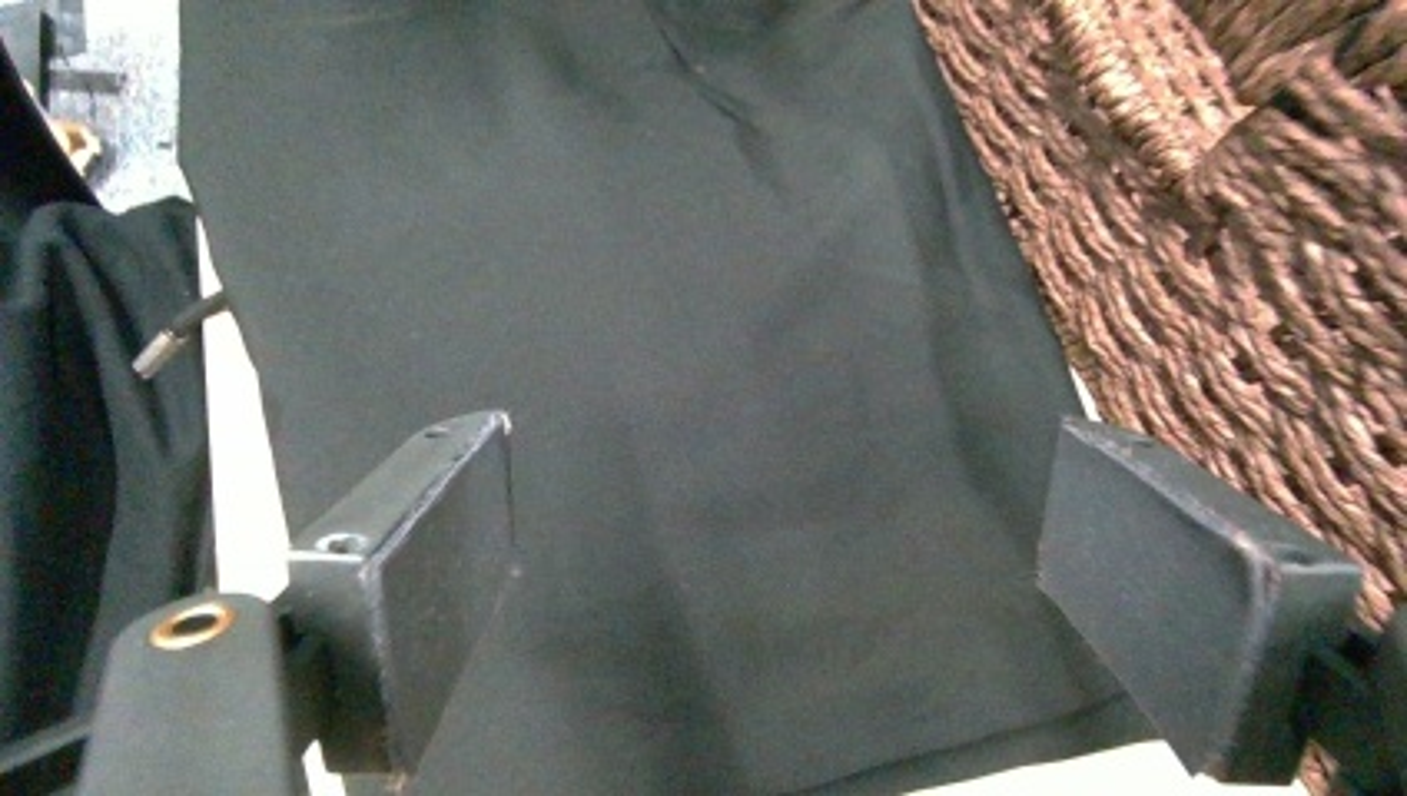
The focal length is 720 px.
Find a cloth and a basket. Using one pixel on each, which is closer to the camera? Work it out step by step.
Cloth: pixel (632, 250), depth: about 18.8 cm
Basket: pixel (1229, 213), depth: about 15.2 cm
Compare the depths: 15.2 < 18.8
Closer to the camera: basket
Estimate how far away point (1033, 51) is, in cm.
19.4
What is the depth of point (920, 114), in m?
0.213
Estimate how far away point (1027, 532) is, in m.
0.177
